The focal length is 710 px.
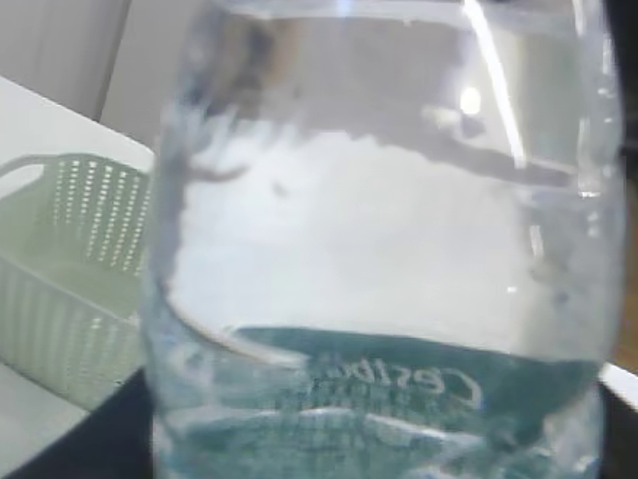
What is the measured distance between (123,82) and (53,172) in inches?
59.97

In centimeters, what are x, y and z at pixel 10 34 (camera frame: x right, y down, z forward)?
(-64.1, -42.9, 149.9)

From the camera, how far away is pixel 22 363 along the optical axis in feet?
1.59

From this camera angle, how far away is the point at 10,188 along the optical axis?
1.819 feet

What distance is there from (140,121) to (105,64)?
0.594 ft

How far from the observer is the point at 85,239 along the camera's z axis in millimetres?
599

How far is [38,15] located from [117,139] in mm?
915

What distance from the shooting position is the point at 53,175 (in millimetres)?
559

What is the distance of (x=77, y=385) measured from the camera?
1.567 ft

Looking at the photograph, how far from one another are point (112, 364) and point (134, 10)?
5.307 ft

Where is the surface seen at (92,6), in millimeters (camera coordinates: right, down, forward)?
(-554, -571, 1746)

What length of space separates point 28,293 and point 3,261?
0.02 m

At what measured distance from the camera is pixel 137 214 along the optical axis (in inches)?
23.18

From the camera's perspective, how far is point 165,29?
1.89 metres

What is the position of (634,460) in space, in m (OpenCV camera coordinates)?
(0.033, 0.023, 0.077)

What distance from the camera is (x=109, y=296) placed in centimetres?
59.3

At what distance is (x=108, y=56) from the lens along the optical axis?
1970 mm
